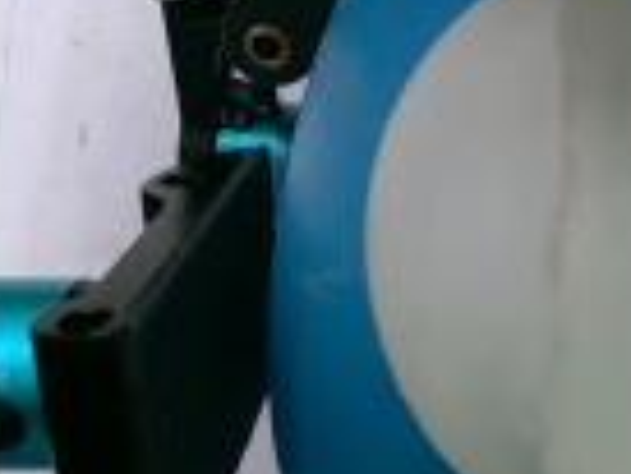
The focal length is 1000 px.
how far away is the spot at (103, 121) from the camera in this shot
=> 30.1 cm
From where this photo was taken, how far away is the spot at (232, 108)?
=> 13.1 cm
does the camera sit more than 20 cm from the spot at (154, 117)
True or false?
=> true
Find which of the spot at (195, 434) and the spot at (122, 223) lies farther from the camera.
=> the spot at (122, 223)
What is the distance between the camera and the spot at (343, 333)?
=> 8.2 cm
How far does the spot at (379, 52) lie from the point of view of this shot?
=> 8.3 cm
Using depth, how far is the spot at (232, 108) from the spot at (103, 121)?
=> 17.8 cm
If I drew a straight line from the spot at (379, 52) to the spot at (343, 333), how long would it be?
=> 2.3 cm
